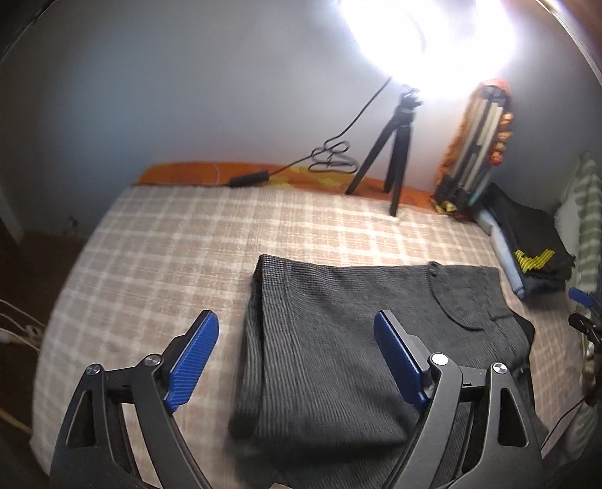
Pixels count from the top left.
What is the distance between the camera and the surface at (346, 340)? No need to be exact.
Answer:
21 centimeters
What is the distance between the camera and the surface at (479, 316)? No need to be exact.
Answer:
24 centimeters
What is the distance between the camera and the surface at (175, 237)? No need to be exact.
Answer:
31 centimeters
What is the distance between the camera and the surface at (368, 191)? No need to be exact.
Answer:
42 centimeters
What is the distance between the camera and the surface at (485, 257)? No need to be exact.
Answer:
35 centimeters
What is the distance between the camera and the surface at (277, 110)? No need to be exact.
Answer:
31 centimeters
